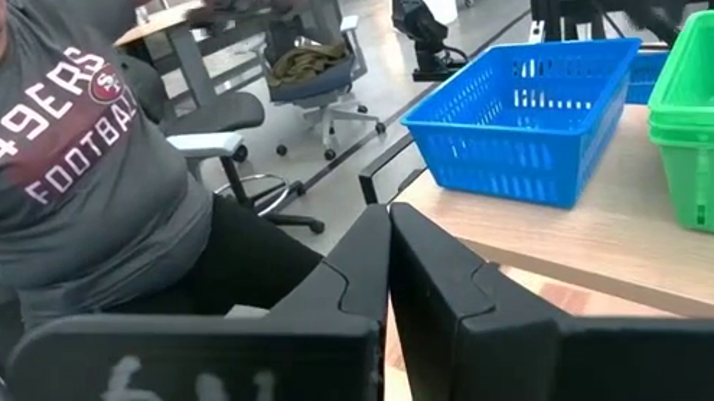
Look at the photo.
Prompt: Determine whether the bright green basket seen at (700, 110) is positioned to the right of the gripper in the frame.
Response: yep

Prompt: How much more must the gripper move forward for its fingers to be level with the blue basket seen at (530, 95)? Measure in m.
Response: 0.292m

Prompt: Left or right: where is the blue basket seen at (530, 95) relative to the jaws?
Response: right

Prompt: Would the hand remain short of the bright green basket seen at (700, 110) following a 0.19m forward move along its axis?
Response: nope

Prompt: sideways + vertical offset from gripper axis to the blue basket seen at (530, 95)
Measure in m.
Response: right by 0.148m / down by 0.047m

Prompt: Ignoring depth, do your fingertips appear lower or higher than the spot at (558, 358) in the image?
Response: higher

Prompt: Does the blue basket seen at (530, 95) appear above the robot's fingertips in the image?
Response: yep

